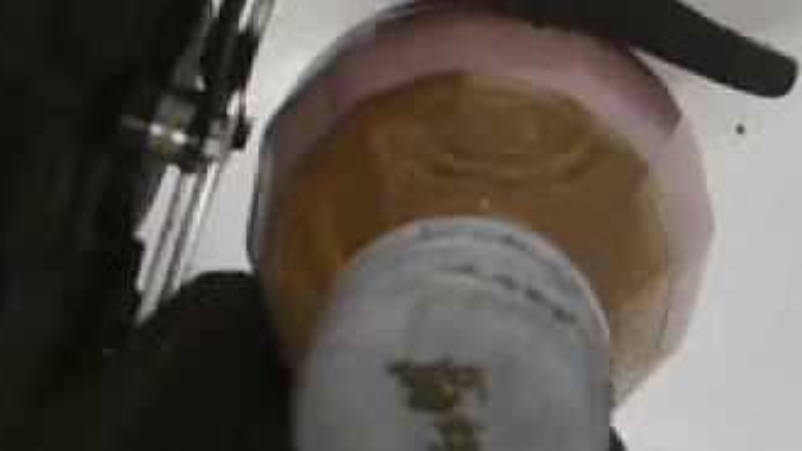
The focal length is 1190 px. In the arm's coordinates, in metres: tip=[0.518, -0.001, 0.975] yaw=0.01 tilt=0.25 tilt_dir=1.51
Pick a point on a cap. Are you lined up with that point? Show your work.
Cap: pixel (452, 405)
Where the gripper would land: (564, 360)
Error right in the picture ≈ -0.010 m
Error up in the picture ≈ 0.007 m (as if seen from straight overhead; perspective puts the point's pixel below the landing spot)
Picture right, in the arm's axes = (cos(yaw), sin(yaw)) = (cos(0.01), sin(0.01)) = (1.000, 0.010)
Picture up, in the arm's axes = (-sin(yaw), cos(yaw)) = (-0.010, 1.000)
Move = error right × picture right + error up × picture up = -0.010 × (1.000, 0.010) + 0.007 × (-0.010, 1.000) = (-0.010, 0.007) m
Goal = tip + move = (0.518, -0.001) + (-0.010, 0.007) = (0.508, 0.006) m
Distance to move = √((-0.010)² + 0.007²) = 0.012 m
Lined up (within 0.02 m)? 0.012 < 0.02, so yes
